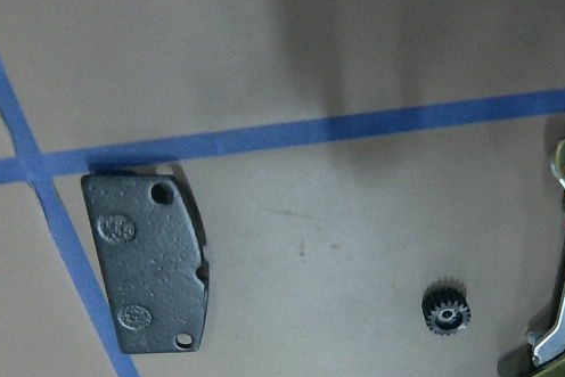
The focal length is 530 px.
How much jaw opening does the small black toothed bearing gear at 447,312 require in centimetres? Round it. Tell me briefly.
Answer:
Maybe 2 cm.
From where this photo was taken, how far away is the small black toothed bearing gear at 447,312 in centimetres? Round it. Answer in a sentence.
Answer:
I'd say 23 cm.
